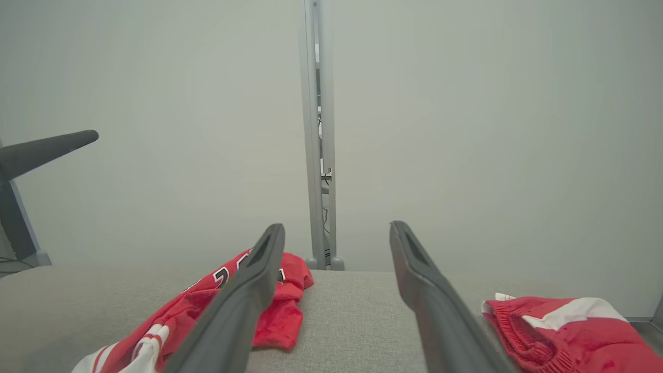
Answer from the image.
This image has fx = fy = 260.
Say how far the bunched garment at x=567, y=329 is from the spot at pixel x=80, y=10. 1.142 metres.
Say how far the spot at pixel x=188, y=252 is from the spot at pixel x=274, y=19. 0.673 metres.
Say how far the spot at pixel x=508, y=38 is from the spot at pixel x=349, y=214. 0.531 metres.
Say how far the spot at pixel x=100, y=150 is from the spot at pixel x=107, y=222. 0.221 metres.
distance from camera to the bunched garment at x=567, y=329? 0.241 metres.
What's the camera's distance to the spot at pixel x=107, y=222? 0.796 metres.
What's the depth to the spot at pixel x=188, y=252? 0.783 metres.
